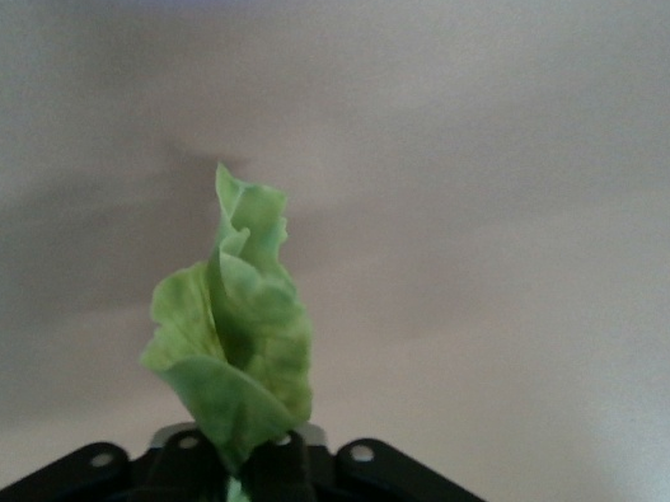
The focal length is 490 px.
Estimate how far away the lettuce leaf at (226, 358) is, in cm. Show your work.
True size ~ 7.9 cm
Edges: (226, 168), (226, 465)
Apparent size = 465 - 168 = 297 px
Distance = focal length * true size / apparent size = 490 * 7.9 / 297 = 13.0 cm
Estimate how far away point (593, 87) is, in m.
0.194
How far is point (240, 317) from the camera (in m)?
0.129
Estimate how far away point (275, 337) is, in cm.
12.8
